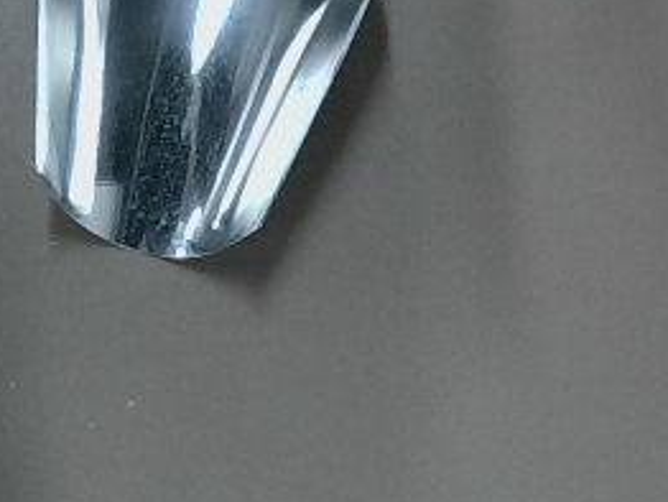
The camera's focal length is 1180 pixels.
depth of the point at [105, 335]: 0.350 m
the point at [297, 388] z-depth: 0.354 m
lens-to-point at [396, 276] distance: 0.362 m
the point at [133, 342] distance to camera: 0.351 m
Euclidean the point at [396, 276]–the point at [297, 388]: 0.046 m
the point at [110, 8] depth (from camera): 0.337 m
